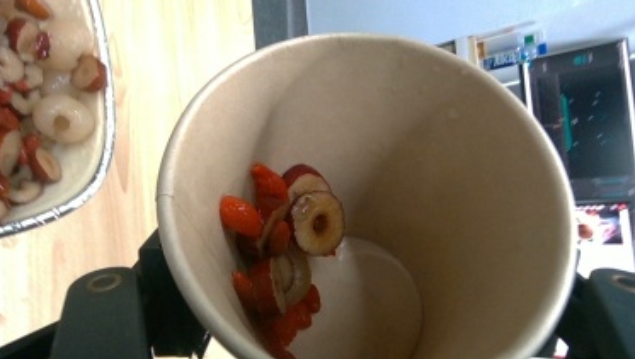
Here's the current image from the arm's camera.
Say which is more distant from the camera: the surface at <269, 33> or the surface at <353, 63>. -> It's the surface at <269, 33>.
Say which is more distant from the camera: the surface at <118, 28> or the surface at <486, 142>. -> It's the surface at <118, 28>.
Say which is more distant from the camera: the surface at <87, 126> or the surface at <268, 17>. -> It's the surface at <268, 17>.
distance from camera to the surface at <554, 53>? -> Looks like 1.476 metres.
How far does the surface at <268, 17> sit from the surface at <269, 33>? -> Just about 0.065 metres.
How far is the surface at <486, 142> from the surface at <353, 63>? -> Close to 0.039 metres.
How far apart are the surface at <87, 126> and the surface at <118, 28> in real space, point to point? -> Just about 0.197 metres.
